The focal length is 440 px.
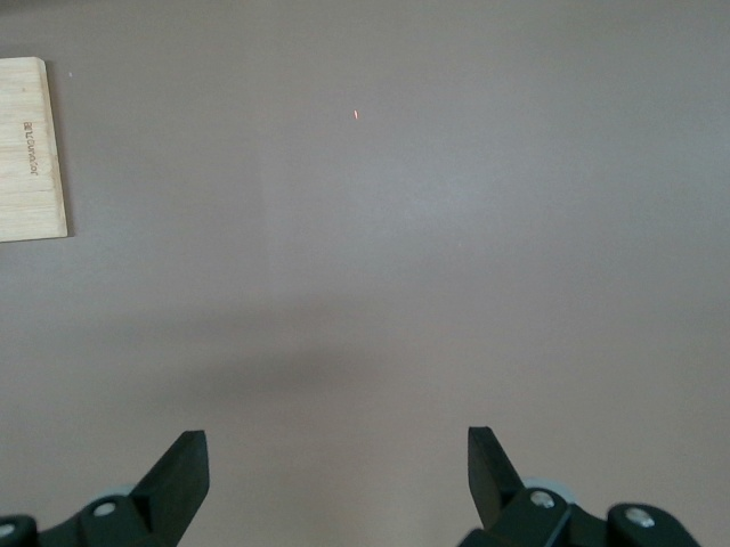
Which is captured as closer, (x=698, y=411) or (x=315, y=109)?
(x=315, y=109)

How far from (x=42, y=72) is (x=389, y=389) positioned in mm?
650

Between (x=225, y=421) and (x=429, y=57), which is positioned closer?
(x=429, y=57)

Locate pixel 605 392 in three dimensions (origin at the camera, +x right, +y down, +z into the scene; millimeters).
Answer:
(349, 173, 646)

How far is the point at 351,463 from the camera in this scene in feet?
2.138

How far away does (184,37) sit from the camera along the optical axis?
599 millimetres

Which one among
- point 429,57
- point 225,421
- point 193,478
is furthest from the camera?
point 225,421

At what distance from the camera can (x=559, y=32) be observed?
23.74 inches

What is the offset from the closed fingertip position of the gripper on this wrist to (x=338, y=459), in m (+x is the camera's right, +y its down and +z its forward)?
(-0.033, 0.214, 0.487)

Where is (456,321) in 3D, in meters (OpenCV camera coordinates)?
(0.128, 0.067, 0.635)

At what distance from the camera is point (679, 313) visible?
63.7cm

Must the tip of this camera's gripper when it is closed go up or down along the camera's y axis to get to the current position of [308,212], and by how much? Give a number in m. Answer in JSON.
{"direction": "up", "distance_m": 0.148}

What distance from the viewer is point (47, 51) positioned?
1.965 feet

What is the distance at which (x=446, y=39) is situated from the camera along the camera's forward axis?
60.3cm

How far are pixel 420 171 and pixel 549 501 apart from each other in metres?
0.553

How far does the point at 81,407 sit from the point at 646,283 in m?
0.842

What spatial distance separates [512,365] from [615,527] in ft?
1.880

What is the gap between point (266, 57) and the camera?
0.602 metres

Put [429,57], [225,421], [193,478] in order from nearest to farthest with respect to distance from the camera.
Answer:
[193,478]
[429,57]
[225,421]

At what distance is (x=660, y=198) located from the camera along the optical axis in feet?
2.044

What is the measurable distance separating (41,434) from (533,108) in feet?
2.792

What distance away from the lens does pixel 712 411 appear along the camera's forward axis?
649 millimetres

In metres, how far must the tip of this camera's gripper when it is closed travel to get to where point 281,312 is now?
0.482

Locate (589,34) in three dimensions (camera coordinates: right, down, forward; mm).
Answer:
(306, -333, 604)

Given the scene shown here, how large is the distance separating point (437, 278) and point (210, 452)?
42.0cm

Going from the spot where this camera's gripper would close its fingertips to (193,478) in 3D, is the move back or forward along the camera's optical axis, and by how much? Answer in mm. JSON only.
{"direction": "back", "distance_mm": 25}

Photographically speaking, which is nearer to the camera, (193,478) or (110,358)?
(193,478)
